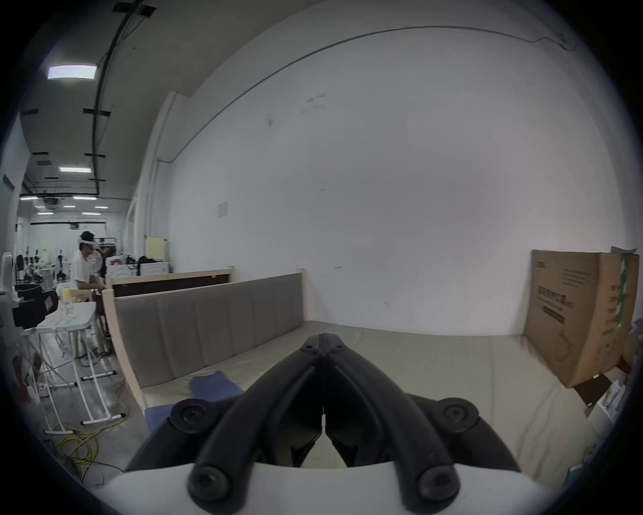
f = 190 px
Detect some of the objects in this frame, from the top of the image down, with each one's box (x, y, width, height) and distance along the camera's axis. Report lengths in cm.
gray upholstered headboard: [114, 273, 189, 115]; 53.6 cm
blue cloth: [144, 371, 99, 60]; 53.3 cm

